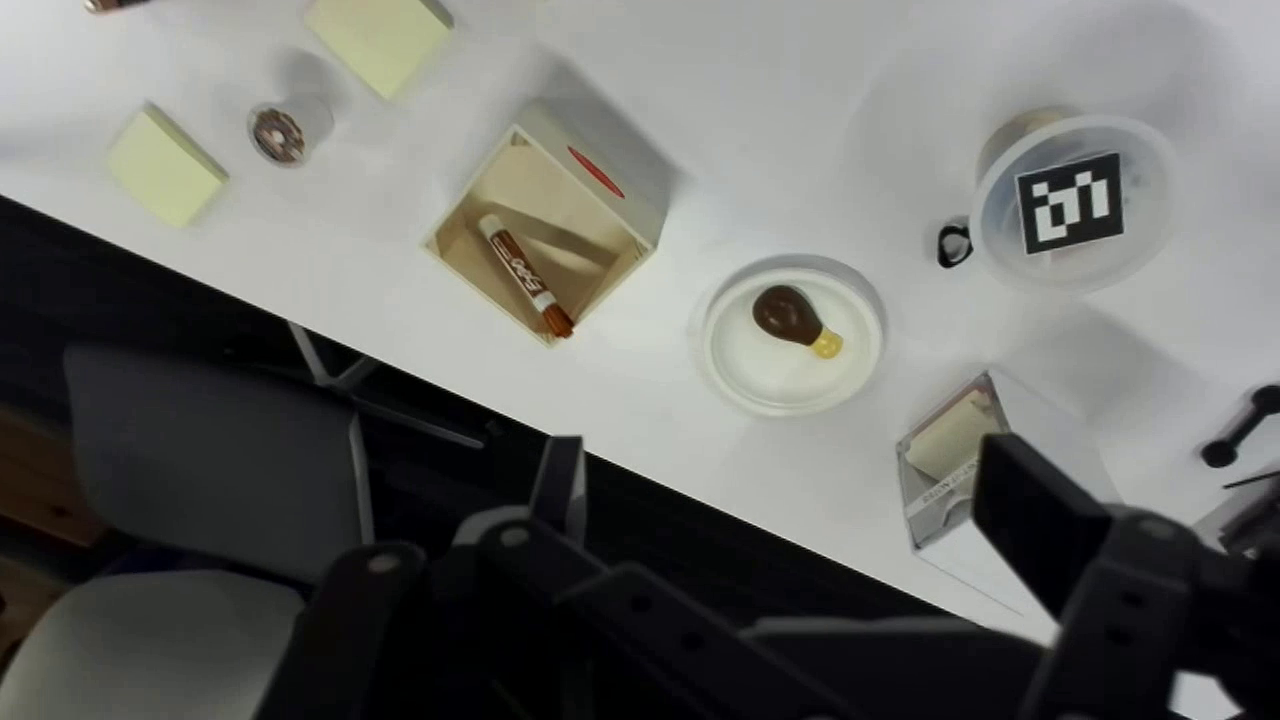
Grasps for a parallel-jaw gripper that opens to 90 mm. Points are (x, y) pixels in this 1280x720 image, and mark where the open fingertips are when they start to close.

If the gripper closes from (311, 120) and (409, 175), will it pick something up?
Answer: No

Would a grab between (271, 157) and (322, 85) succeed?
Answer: Yes

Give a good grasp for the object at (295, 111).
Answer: [[267, 84], [326, 164]]

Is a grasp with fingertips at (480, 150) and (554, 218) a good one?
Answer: Yes

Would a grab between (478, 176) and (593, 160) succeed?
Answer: No

